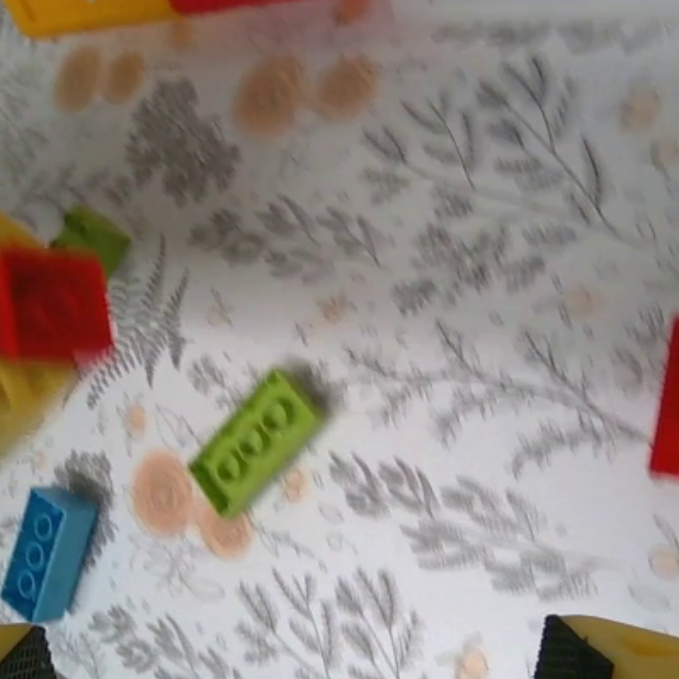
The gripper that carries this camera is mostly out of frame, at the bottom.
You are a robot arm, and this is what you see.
The blue lego at pixel 57,521, left or right of the fingertips, and how much? (Unit: meters) No need to be exact.
left 0.12 m

Tell me the gap between the fingertips and the lime green brick at pixel 276,419. (Unit: meters) No need to be exact.
0.19 m

How far does the arm still need to advance before the fingertips are even with the blue lego at pixel 57,521? (Unit: meters) No need to be exact.
0.21 m

